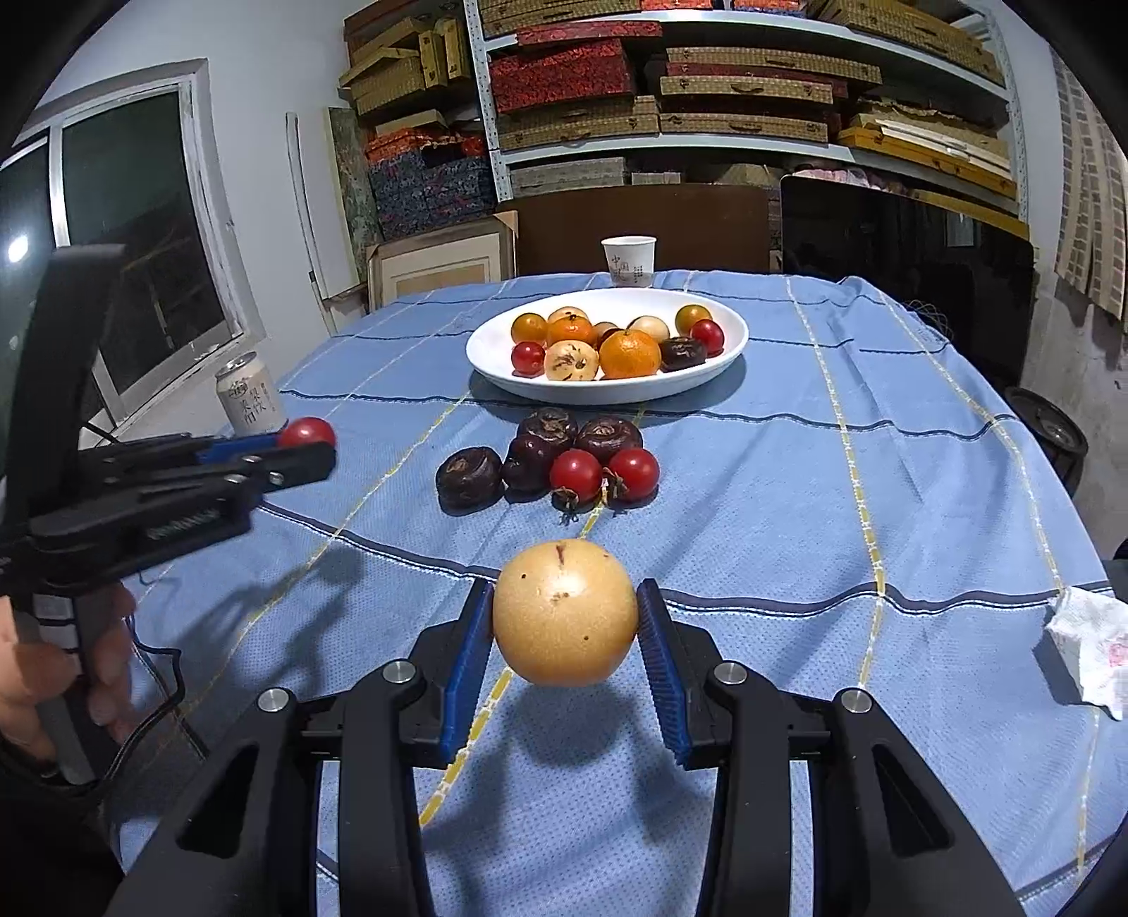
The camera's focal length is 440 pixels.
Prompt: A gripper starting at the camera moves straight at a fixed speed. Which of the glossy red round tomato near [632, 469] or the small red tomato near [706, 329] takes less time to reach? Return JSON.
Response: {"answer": "the glossy red round tomato"}

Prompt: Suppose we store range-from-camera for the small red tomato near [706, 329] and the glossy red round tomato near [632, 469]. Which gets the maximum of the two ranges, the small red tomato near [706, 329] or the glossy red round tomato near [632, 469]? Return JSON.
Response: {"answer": "the small red tomato"}

